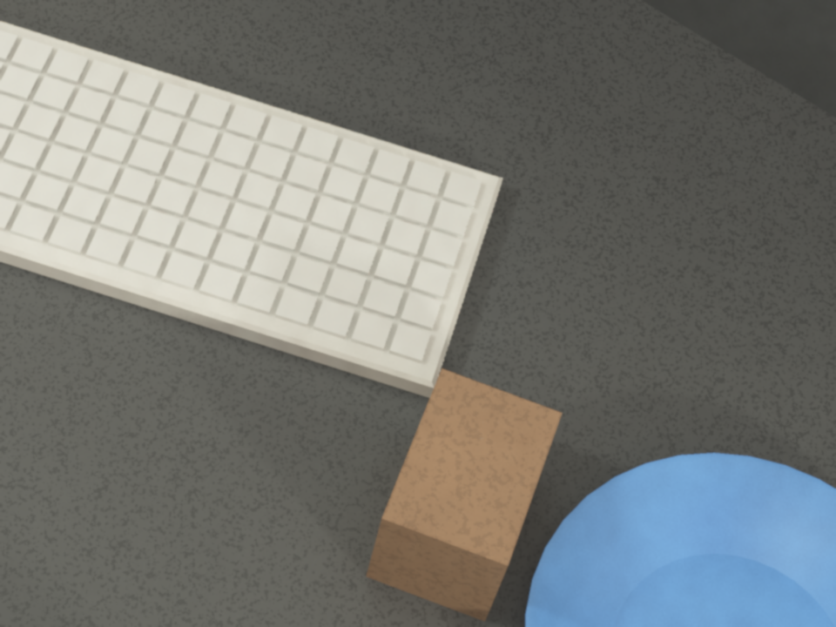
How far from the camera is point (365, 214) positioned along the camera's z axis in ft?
3.212

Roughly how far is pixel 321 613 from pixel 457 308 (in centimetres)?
16.8

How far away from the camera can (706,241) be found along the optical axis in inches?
40.11

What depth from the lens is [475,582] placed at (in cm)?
86.3

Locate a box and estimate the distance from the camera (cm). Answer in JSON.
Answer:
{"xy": [462, 495], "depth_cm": 85.4}

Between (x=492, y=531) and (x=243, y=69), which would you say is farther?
(x=243, y=69)

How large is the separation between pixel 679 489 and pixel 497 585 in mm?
113

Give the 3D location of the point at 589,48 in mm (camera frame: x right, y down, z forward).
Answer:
(93, -144, 1076)

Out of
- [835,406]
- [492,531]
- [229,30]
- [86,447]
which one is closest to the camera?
[492,531]

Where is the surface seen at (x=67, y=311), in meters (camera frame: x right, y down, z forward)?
(-0.167, -0.001, 0.948)

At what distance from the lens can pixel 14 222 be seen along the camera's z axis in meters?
0.950

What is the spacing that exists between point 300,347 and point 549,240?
0.148m

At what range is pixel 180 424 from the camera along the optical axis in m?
0.924

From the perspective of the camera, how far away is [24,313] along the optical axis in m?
0.944

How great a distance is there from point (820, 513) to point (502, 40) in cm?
31.5

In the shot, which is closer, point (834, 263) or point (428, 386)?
point (428, 386)

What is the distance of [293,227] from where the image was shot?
38.16 inches

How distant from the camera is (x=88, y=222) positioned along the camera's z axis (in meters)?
0.958
